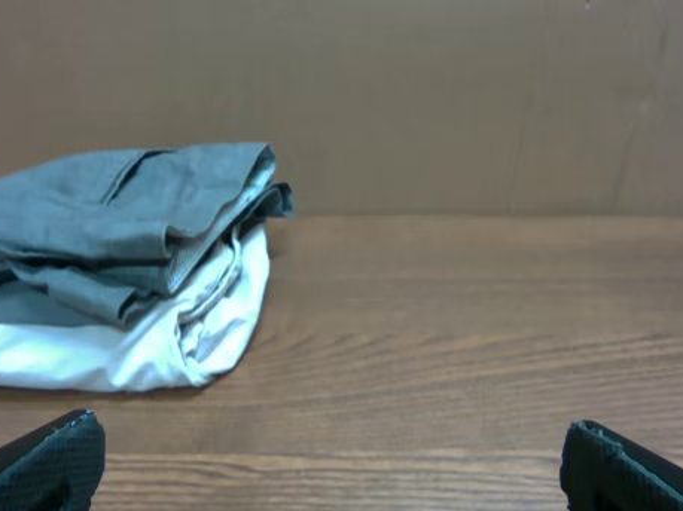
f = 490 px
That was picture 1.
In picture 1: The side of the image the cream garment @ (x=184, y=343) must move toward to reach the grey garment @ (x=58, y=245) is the left.
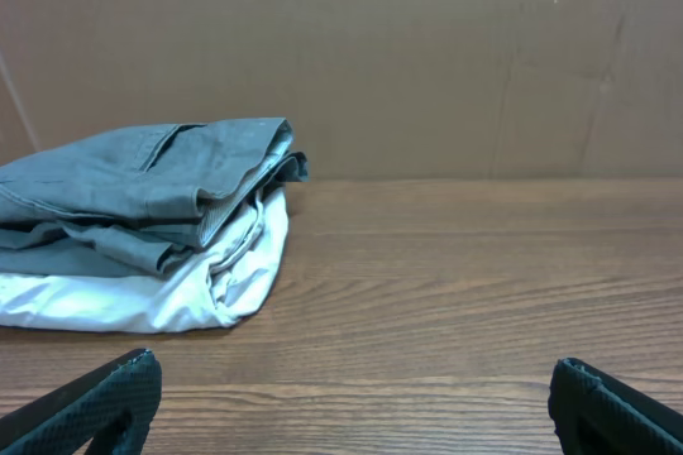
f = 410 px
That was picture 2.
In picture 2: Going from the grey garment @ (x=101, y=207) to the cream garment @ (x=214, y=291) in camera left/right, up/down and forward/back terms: 67 millimetres right, 68 millimetres down and 46 millimetres forward.
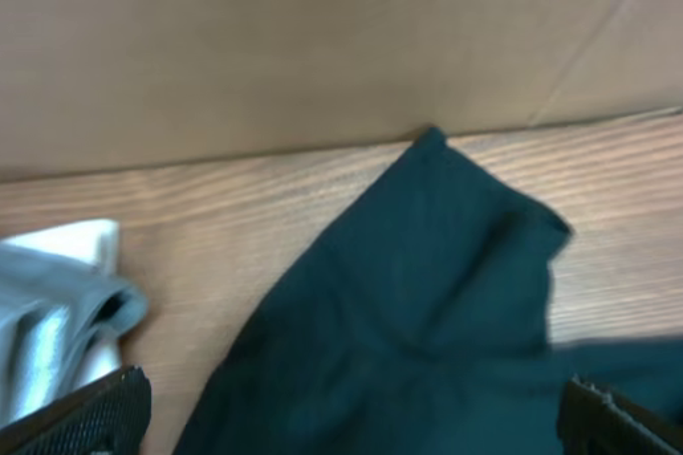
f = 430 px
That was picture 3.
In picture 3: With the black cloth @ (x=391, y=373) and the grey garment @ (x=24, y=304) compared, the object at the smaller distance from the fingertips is the grey garment.
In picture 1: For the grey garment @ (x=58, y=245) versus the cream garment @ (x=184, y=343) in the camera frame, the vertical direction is up.
